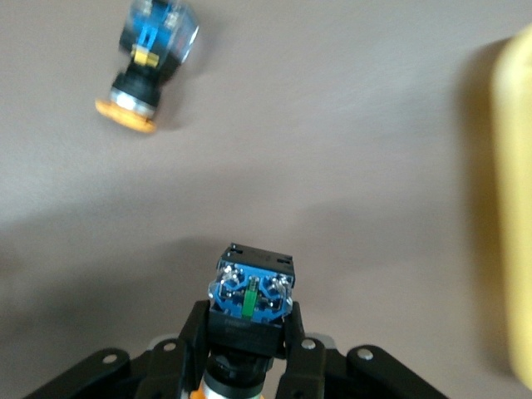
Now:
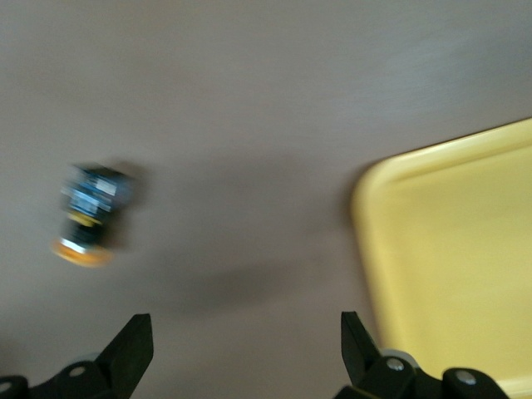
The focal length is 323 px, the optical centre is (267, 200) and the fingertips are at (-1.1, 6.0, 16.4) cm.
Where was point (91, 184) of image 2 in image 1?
[159, 13]
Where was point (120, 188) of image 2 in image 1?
[185, 24]
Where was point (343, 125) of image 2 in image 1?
out of view
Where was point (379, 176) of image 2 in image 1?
[520, 52]
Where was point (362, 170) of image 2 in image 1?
[486, 51]
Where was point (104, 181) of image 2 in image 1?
[172, 10]
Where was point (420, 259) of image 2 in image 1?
out of view
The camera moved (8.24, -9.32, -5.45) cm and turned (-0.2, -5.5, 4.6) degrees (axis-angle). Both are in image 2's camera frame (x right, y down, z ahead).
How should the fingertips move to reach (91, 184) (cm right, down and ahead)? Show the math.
Same point in image 1: (159, 13)
Lens distortion: small
With the camera's turn undone = (159, 13) rotated by (0.2, 5.5, -4.6) degrees = (178, 25)
Disparity in y = 25 - 184 = -159 px
Pixels from centre = 25 - 200 = -175 px
Depth = (focal length * move down - pixels from centre * move ahead) / disparity = (323 * (-9.32) - (-175) * (-5.45)) / (-159) = (-3010.36 - 953.75) / (-159) = -3964.11 / (-159) = 24.9 cm
Right of the camera = (x - centre x) * depth / focal length = (91 - 267) * 24.9 / 323 = -13.6 cm
Down from the camera = (y - centre y) * depth / focal length = (184 - 200) * 24.9 / 323 = -1.2 cm
Offset = (right, down, depth) - fingertips = (-13.6, -1.2, 24.9) - (-1.1, 6.0, 16.4) = (-12.5, -7.2, 8.5) cm
Between the fingers? no
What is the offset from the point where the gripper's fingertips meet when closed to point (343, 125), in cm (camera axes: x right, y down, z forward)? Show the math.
Same point in image 1: out of view, so can't triangulate
Estimated depth ~ 25.4 cm
Right of the camera = (x - centre x) * depth / focal length = (343 - 267) * 25.4 / 323 = 6.0 cm
Down from the camera = (y - centre y) * depth / focal length = (125 - 200) * 25.4 / 323 = -5.9 cm
Offset = (right, down, depth) - fingertips = (6.0, -5.9, 25.4) - (-1.1, 6.0, 16.4) = (7.1, -11.9, 9.0) cm
Between the fingers? no
